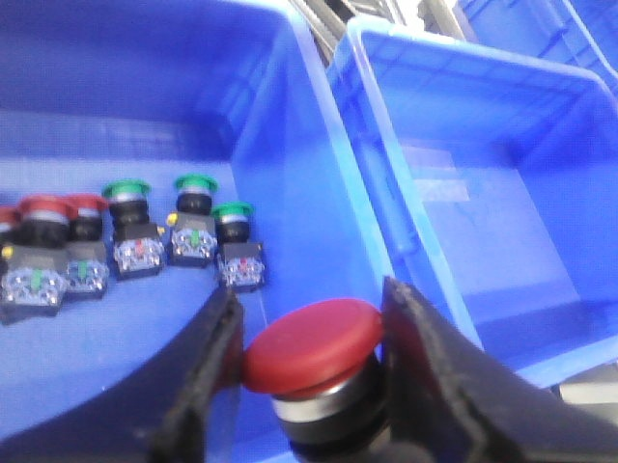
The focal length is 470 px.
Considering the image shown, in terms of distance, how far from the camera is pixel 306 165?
14.20 inches

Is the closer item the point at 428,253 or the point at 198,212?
the point at 428,253

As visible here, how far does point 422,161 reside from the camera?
24.66 inches

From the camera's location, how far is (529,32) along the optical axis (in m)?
0.77

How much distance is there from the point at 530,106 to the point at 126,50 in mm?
517

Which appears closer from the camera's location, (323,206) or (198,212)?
(323,206)

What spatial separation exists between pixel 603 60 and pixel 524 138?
147mm

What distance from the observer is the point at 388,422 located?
0.09 meters

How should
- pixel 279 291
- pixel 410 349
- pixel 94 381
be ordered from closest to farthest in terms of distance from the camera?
pixel 410 349 < pixel 94 381 < pixel 279 291

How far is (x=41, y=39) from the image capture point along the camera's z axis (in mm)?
335

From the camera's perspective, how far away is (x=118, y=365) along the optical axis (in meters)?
0.35

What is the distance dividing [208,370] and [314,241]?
285 mm

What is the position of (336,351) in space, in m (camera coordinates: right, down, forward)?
(0.005, 0.025, 0.085)

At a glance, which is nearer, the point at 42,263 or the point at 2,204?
the point at 42,263

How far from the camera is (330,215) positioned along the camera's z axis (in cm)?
33.6

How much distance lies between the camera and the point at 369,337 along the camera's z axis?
3.60 inches

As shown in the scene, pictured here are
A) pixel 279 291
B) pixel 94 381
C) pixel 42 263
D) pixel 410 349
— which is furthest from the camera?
pixel 279 291

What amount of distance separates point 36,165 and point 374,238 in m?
0.28

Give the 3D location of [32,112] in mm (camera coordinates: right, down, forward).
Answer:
(-232, -82, 400)

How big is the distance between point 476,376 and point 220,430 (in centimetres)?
4.1

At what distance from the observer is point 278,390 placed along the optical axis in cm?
8.5

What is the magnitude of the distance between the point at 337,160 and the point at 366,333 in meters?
0.24

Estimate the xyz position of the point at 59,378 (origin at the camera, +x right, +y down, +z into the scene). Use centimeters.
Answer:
(-17.3, 11.7, 33.0)
